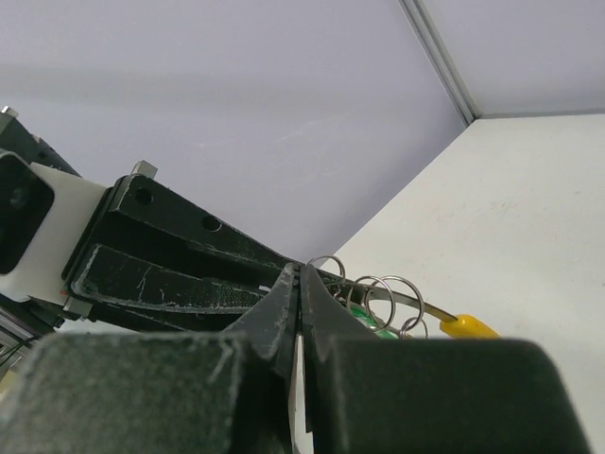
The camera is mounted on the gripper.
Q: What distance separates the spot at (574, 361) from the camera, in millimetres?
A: Approx. 361 millimetres.
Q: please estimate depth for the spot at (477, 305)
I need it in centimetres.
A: Approx. 47.9 centimetres.
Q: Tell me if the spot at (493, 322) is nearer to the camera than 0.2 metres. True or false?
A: False.
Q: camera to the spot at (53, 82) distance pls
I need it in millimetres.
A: Approx. 614 millimetres.
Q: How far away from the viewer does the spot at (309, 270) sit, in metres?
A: Approx. 0.137 metres.
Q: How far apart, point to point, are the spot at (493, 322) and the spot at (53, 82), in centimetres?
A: Approx. 76.7 centimetres.
